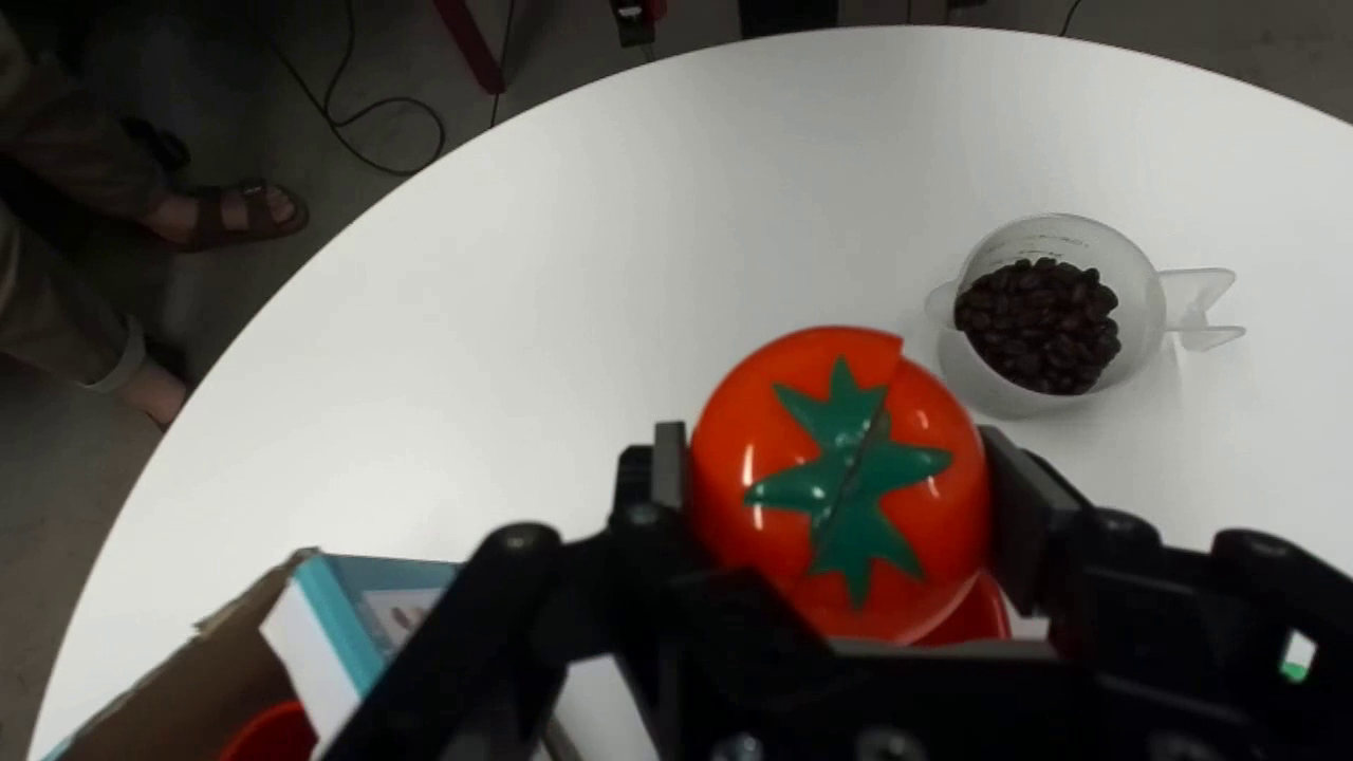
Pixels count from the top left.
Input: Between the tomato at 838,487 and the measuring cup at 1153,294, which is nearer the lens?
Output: tomato
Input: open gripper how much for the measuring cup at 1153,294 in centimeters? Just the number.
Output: 8.0
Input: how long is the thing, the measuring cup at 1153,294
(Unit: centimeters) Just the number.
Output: 12.4
